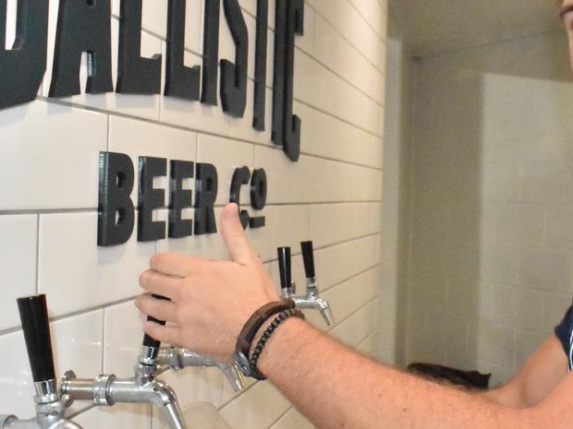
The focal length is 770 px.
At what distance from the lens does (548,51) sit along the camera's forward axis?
15.3 ft

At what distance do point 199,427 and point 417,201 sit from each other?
4471 millimetres

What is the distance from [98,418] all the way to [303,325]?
13.9 inches

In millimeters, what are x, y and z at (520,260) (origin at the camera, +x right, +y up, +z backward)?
(1522, -302, -4870)

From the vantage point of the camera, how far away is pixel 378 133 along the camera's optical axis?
3.05m

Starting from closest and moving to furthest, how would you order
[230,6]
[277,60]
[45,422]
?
[45,422]
[230,6]
[277,60]

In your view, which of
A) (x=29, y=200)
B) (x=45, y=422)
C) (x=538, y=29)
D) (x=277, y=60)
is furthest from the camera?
(x=538, y=29)

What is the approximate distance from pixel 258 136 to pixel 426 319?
401 centimetres

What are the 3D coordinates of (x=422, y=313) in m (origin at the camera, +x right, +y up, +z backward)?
(0.97, -0.70, -5.40)

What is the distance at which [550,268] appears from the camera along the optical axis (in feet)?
15.4

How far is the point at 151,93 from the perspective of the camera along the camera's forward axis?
116 cm

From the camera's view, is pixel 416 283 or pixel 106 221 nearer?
pixel 106 221

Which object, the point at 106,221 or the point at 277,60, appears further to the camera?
the point at 277,60

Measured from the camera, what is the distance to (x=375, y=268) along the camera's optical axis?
2984 mm

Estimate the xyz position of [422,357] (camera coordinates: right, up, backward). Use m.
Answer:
(0.97, -1.01, -5.40)

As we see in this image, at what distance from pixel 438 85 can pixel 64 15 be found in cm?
461

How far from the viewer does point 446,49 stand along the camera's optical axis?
526 centimetres

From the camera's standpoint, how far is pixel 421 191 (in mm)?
5388

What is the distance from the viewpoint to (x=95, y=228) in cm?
106

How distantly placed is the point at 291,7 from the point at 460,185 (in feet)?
11.9

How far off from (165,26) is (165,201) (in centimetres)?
27

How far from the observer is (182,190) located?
1.28 meters

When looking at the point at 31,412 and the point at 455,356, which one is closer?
the point at 31,412
